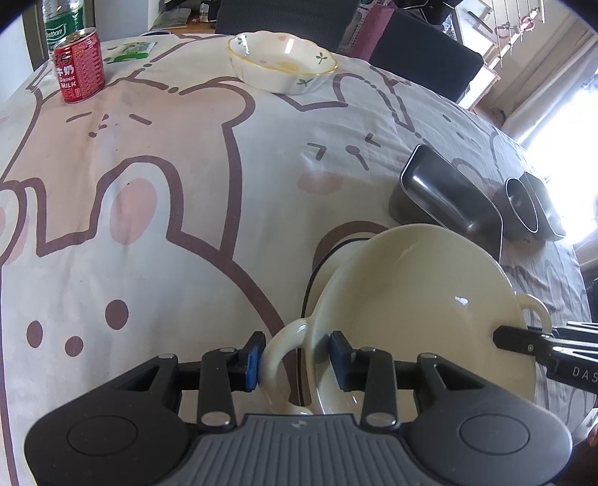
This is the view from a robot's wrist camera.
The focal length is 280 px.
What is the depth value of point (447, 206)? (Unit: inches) roughly 11.8 in
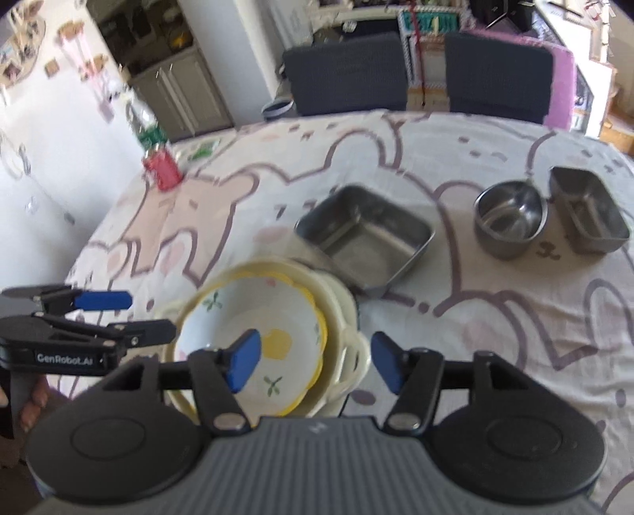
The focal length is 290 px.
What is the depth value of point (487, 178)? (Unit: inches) roughly 14.8 in
